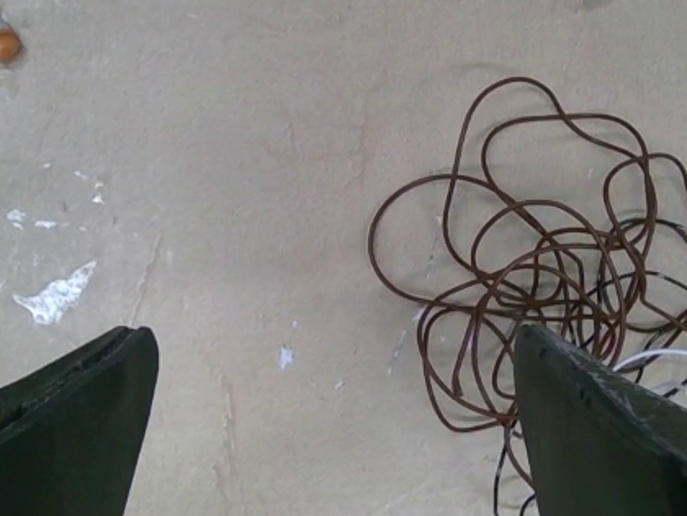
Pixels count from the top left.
Question: Give the depth of the surface at column 49, row 506 relative to the camera.
Answer: approximately 10.2 centimetres

Question: How far does the surface at column 273, row 326 lie from the point of view of this shot?
Answer: approximately 26.8 centimetres

Question: Please compare the surface at column 594, row 392 and the surface at column 17, row 58 and say which is nearer to the camera.
Answer: the surface at column 594, row 392

Question: depth of the surface at column 223, row 385
Answer: approximately 26.7 centimetres

Question: the depth at the surface at column 58, row 199?
Answer: approximately 26.1 centimetres

Question: how far apart the surface at column 273, row 326 and the surface at column 49, row 506
Answer: approximately 16.7 centimetres

Question: From the surface at column 121, row 79, how far is the surface at column 58, row 199?
Answer: approximately 5.0 centimetres

